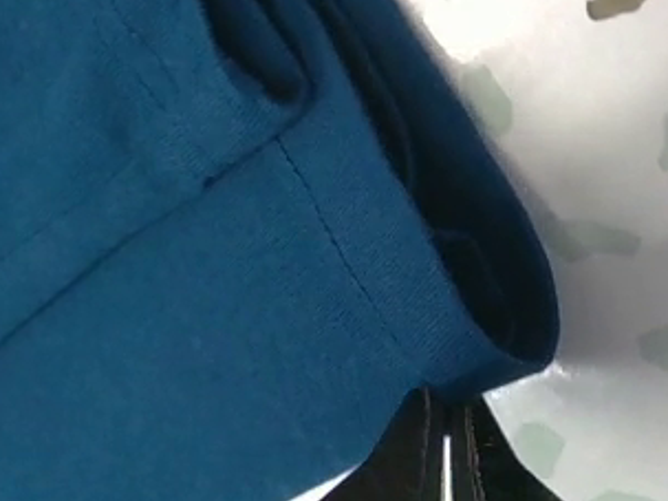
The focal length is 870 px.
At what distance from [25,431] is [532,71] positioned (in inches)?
6.25

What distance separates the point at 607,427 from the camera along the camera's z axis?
0.491ft

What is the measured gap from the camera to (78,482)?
0.222m

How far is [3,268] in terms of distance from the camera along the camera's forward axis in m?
0.200

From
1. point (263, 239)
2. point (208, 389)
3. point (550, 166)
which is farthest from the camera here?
point (208, 389)

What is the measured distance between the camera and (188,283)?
0.586 feet

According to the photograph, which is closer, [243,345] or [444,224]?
[444,224]

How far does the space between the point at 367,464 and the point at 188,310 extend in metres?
0.084

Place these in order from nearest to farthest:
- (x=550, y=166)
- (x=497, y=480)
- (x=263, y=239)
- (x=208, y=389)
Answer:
(x=497, y=480)
(x=550, y=166)
(x=263, y=239)
(x=208, y=389)

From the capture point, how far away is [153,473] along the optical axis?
20.7 centimetres

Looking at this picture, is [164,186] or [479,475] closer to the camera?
[479,475]

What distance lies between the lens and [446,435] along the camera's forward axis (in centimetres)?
12.2

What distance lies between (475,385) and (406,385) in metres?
0.014

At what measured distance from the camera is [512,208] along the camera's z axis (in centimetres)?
14.0

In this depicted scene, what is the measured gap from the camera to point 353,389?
0.548 ft

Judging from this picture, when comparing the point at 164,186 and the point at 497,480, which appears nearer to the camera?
the point at 497,480

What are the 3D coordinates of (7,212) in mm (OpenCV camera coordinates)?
(-68, -8, 194)

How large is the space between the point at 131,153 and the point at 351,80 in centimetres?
4.9

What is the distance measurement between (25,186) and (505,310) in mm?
104

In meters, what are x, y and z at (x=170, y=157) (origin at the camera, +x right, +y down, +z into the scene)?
(-0.029, -0.017, 0.165)

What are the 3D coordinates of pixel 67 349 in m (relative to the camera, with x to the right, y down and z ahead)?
(-0.060, 0.023, 0.205)

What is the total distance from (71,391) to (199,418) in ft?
0.119

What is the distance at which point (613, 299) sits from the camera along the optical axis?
0.458ft
